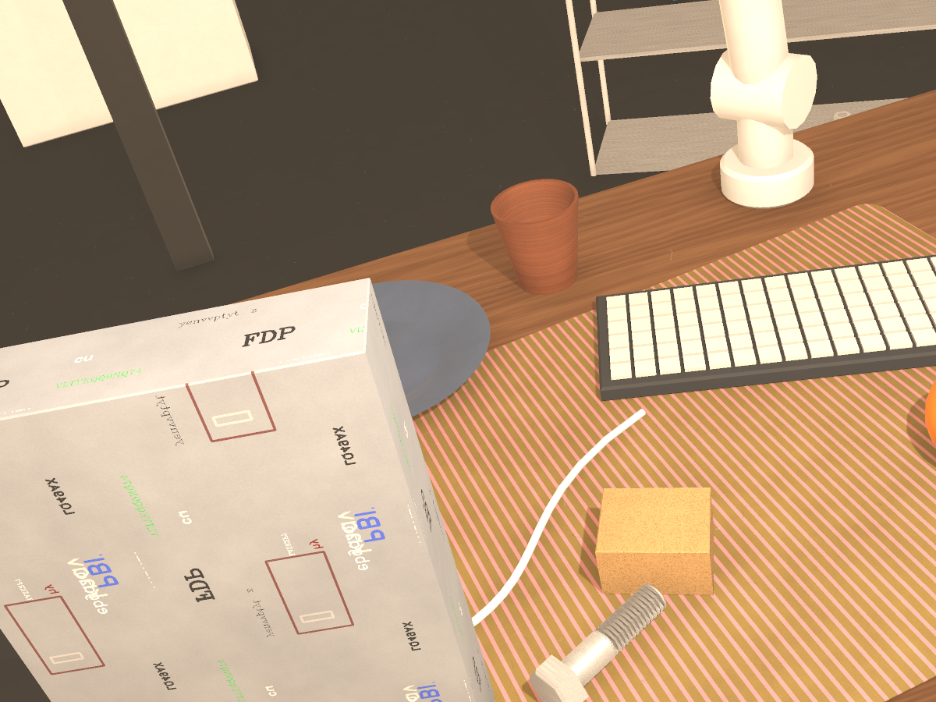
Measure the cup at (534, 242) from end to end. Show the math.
Actual span: about 10.4 cm
Endpoints: (534, 180), (534, 293)
Span in the image = 293 - 180 = 113 px
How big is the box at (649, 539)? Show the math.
Actual span: about 7.2 cm
Endpoints: (597, 539), (713, 541)
Span in the image = sqrt((713 - 597)^2 + (541 - 539)^2) = 116 px
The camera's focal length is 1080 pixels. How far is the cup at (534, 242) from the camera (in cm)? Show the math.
Depth = focal length * actual span / span in the image = 1080 * 10.4 / 113 = 99.4 cm
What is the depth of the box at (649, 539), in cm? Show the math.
Depth = focal length * actual span / span in the image = 1080 * 7.2 / 116 = 67.0 cm
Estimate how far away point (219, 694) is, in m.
0.56
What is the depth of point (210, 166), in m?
2.92
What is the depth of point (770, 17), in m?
0.93
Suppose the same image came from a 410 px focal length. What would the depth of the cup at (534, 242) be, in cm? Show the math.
Depth = focal length * actual span / span in the image = 410 * 10.4 / 113 = 37.7 cm
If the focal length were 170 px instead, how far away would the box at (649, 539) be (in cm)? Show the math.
Depth = focal length * actual span / span in the image = 170 * 7.2 / 116 = 10.6 cm
